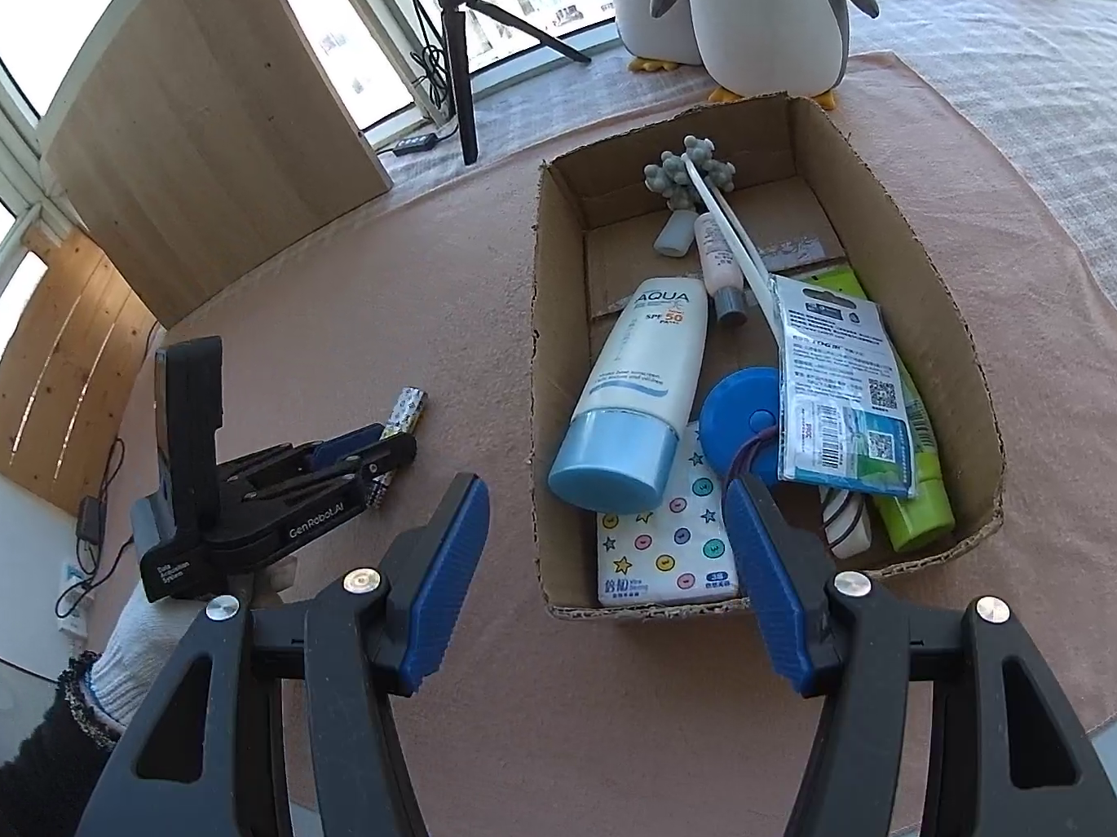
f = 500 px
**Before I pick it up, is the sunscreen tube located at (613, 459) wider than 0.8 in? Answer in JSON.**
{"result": true}

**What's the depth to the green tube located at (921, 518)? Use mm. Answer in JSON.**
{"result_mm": 152}

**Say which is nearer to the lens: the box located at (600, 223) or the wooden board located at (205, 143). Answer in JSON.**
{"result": "box"}

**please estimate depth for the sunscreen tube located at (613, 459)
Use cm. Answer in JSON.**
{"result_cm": 17.0}

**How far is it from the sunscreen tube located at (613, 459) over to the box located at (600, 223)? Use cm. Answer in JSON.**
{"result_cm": 20.5}

